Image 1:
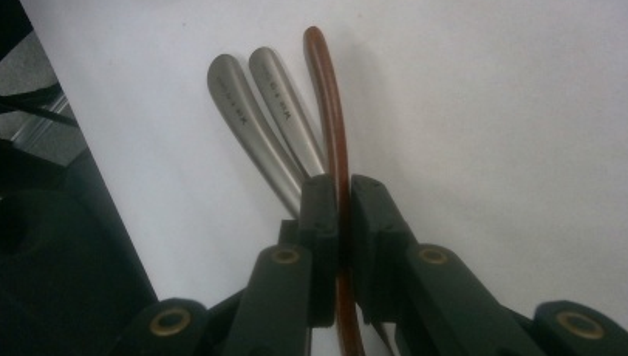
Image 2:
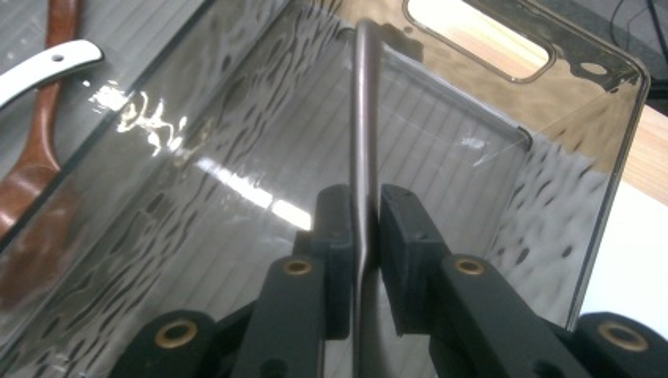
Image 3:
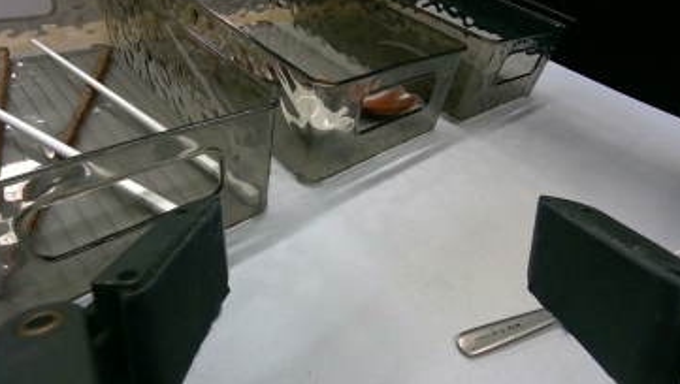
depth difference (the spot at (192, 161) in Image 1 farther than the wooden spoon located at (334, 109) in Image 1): 4.9 cm
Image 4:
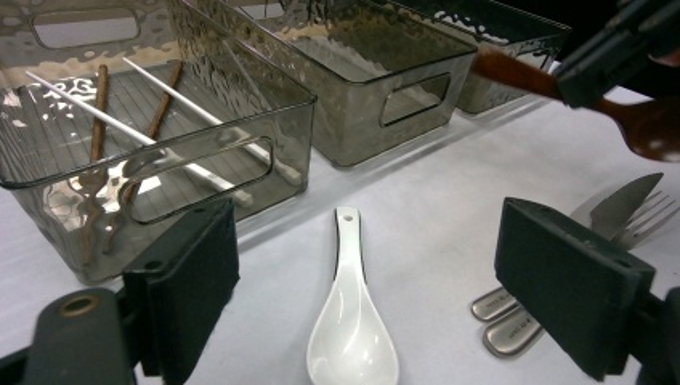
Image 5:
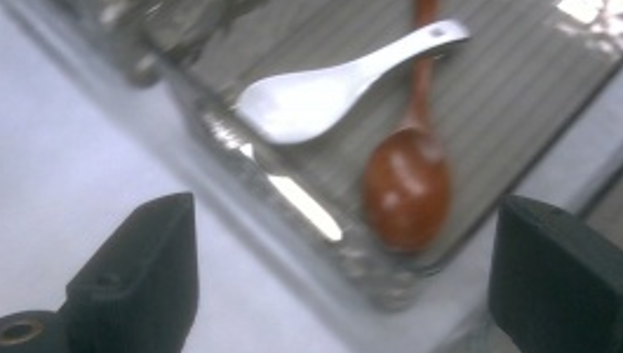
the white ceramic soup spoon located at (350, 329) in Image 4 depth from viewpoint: 17.1 cm
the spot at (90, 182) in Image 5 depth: 26.3 cm
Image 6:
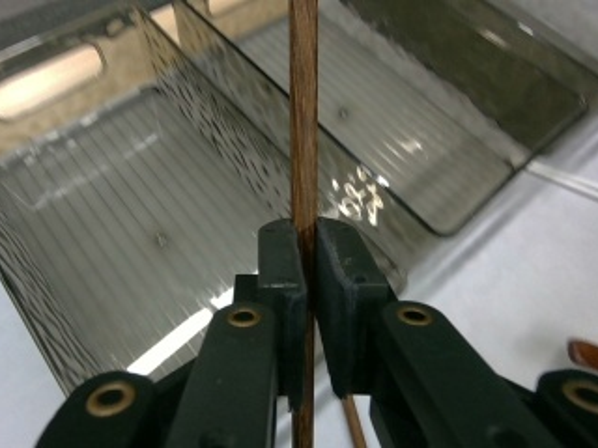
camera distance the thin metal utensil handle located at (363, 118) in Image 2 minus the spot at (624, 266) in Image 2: -12.8 cm
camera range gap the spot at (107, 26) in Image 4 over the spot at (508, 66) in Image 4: 12.4 cm
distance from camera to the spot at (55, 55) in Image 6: 26.3 cm
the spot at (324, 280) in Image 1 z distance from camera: 7.6 cm
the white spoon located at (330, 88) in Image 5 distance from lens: 26.4 cm
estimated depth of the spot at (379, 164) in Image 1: 12.5 cm
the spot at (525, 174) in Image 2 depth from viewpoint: 21.4 cm
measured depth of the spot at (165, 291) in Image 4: 6.3 cm
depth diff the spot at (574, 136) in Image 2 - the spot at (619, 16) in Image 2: -101.3 cm
